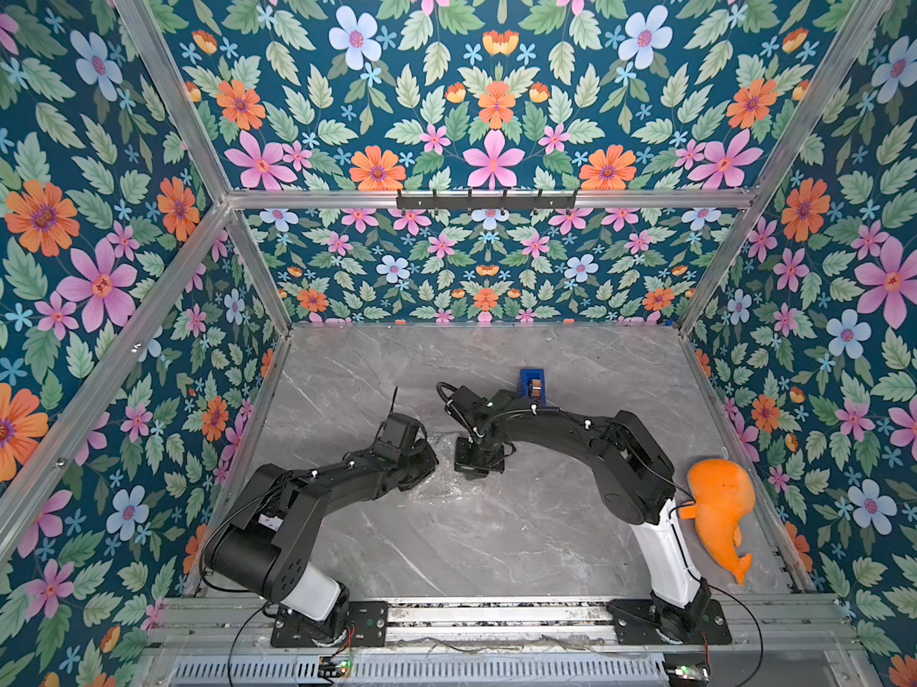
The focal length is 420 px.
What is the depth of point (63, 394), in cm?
59.5
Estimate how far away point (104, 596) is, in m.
0.661
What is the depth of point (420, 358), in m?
1.158
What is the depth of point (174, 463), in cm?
82.5
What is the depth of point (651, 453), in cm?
56.4
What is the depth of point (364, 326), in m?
1.263
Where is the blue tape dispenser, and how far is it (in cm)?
(536, 381), 100.8 cm
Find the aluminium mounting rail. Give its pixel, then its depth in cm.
(178, 625), 76.7 cm
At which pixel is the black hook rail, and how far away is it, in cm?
(470, 202), 93.6 cm
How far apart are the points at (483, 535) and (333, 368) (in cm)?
58.7
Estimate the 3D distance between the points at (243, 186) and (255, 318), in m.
0.347
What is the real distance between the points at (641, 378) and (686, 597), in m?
0.594
